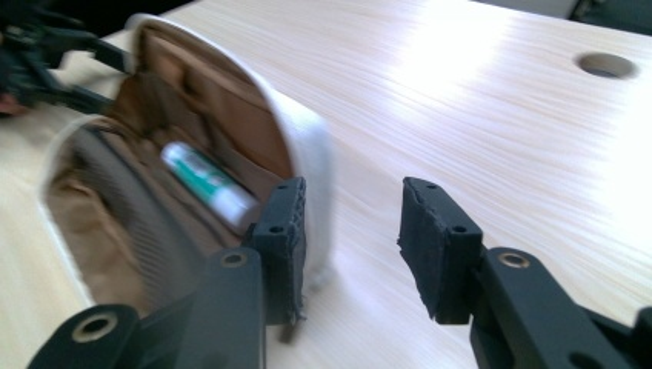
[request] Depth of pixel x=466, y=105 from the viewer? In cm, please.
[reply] Maybe 30.6 centimetres.
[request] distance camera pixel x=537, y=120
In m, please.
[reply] Maybe 0.284 metres.
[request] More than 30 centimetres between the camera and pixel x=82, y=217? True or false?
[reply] False.
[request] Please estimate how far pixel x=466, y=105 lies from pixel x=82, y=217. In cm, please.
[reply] About 32.2 centimetres.
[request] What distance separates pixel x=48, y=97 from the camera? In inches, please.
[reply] 11.6 inches.
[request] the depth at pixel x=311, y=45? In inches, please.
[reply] Close to 16.1 inches.
